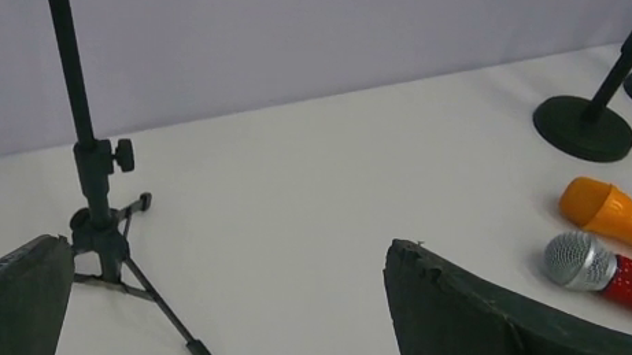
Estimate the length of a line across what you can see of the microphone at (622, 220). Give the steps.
Physical span ≈ 4.1 cm
Edges: (615, 239), (631, 198)
Apparent span = √((631 - 615)² + (239 - 198)²) = 44 px
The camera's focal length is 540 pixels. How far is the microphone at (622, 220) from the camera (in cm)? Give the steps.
Distance from the camera = focal length · physical span / apparent span = 540 · 4.1 / 44 = 50.3 cm
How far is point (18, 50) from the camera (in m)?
0.480
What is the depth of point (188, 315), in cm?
43.7
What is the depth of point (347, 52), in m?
0.625
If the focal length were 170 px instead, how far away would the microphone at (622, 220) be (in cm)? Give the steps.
Distance from the camera = focal length · physical span / apparent span = 170 · 4.1 / 44 = 15.8 cm
